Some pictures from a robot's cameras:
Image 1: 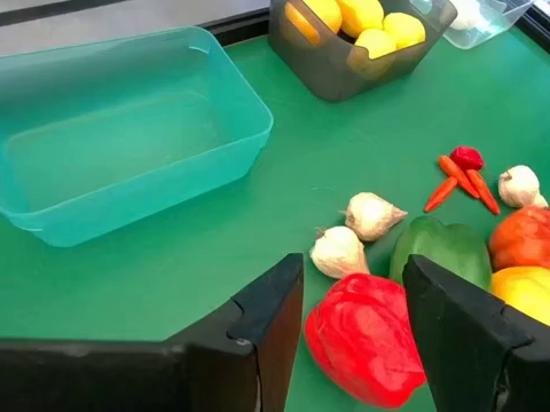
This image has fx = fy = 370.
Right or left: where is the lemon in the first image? right
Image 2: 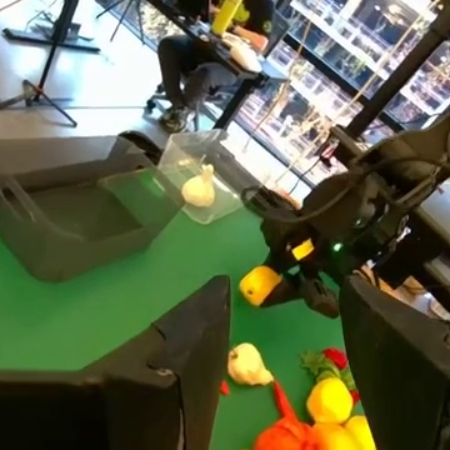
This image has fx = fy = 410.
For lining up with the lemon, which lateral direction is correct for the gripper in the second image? right
